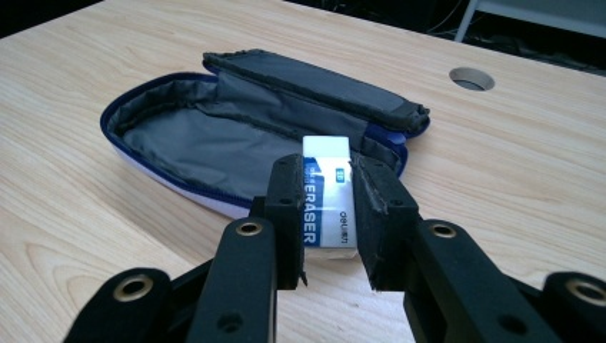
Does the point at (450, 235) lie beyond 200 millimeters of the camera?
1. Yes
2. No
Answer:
2.
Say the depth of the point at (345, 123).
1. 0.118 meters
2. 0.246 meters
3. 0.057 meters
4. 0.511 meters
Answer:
2.
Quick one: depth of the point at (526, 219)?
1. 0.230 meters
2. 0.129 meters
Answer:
1.
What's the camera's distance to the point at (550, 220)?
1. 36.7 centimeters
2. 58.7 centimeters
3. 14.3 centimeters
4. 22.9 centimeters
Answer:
4.
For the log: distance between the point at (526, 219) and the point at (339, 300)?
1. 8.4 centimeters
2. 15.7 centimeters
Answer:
2.
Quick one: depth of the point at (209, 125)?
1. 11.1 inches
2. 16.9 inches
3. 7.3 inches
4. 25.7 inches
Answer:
1.
